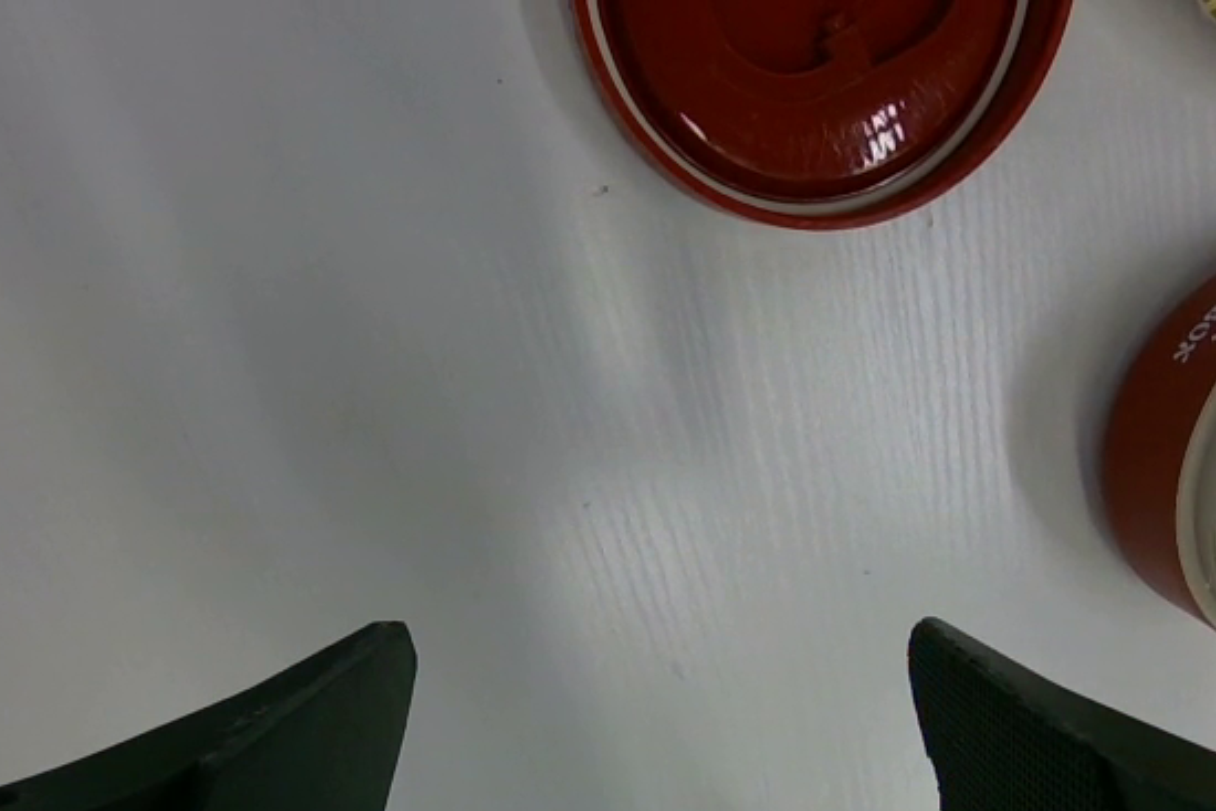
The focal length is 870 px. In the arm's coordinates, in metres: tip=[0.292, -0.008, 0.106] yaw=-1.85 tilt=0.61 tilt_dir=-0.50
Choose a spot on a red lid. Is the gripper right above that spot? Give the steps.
Red lid: pixel (797, 111)
Spot straight below the gripper: (607, 508)
Error right in the picture ~ 0.046 m
Error up in the picture ~ 0.100 m
Picture right, in the arm's axes = (cos(yaw), sin(yaw)) = (cos(-1.85), sin(-1.85)) = (-0.276, -0.961)
Picture up, in the arm's axes = (-sin(yaw), cos(yaw)) = (0.961, -0.276)
Move = error right * picture right + error up * picture up = 0.046 * (-0.276, -0.961) + 0.100 * (0.961, -0.276) = (0.083, -0.072) m
Target = tip + move = (0.292, -0.008) + (0.083, -0.072) = (0.375, -0.080) m
Length of the move = sqrt(0.083**2 + (-0.072)**2) = 0.110 m
Lined up (within 0.02 m)? 0.110 >= 0.02, so no
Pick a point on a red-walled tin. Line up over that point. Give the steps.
Red-walled tin: pixel (1199, 403)
Spot straight below the gripper: (607, 508)
Error right in the picture ~ 0.149 m
Error up in the picture ~ 0.029 m
Picture right, in the arm's axes = (cos(yaw), sin(yaw)) = (cos(-1.85), sin(-1.85)) = (-0.276, -0.961)
Picture up, in the arm's axes = (-sin(yaw), cos(yaw)) = (0.961, -0.276)
Move = error right * picture right + error up * picture up = 0.149 * (-0.276, -0.961) + 0.029 * (0.961, -0.276) = (-0.013, -0.151) m
Target = tip + move = (0.292, -0.008) + (-0.013, -0.151) = (0.279, -0.159) m
Length of the move = sqrt((-0.013)**2 + (-0.151)**2) = 0.152 m
Lined up already (within 0.02 m)? 0.152 >= 0.02, so no
